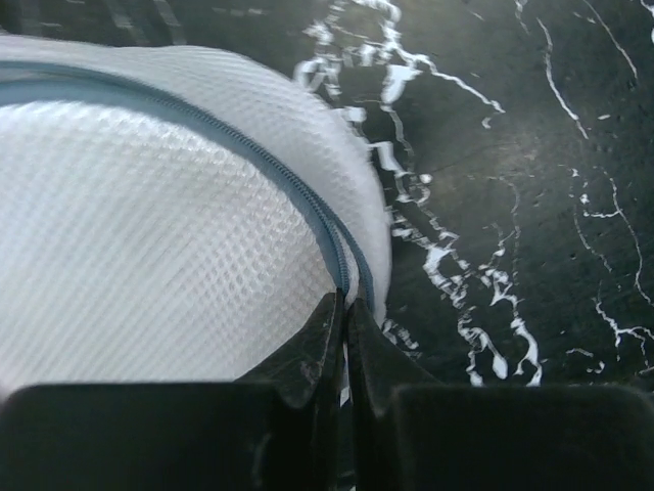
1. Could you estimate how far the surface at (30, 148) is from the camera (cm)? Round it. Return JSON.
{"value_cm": 15}
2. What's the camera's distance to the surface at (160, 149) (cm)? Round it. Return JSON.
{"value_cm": 15}
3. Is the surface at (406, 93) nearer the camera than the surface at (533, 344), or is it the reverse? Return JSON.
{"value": "surface at (406, 93)"}
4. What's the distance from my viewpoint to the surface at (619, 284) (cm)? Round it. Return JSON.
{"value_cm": 21}
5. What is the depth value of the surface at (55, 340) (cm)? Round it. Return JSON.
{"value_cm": 19}
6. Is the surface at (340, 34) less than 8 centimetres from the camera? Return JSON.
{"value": false}
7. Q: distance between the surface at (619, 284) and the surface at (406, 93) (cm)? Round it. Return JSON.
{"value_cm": 14}
